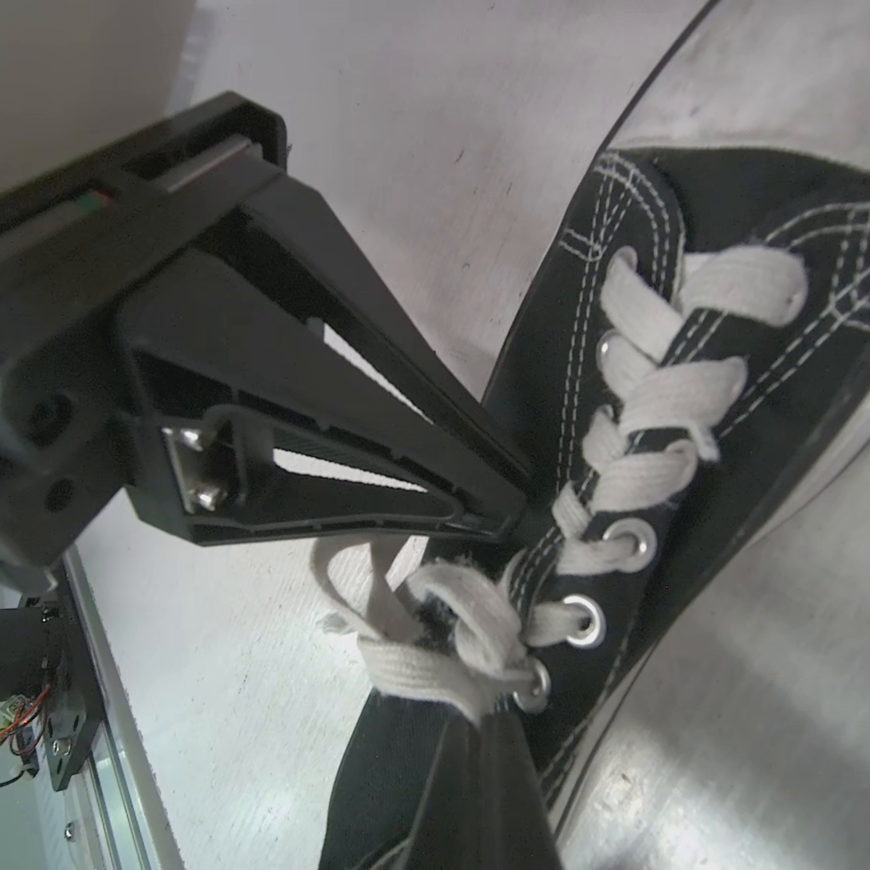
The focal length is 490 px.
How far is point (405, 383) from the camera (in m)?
0.11
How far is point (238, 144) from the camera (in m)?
0.11
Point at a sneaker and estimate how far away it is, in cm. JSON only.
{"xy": [750, 297], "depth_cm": 8.5}
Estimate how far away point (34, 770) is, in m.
0.35
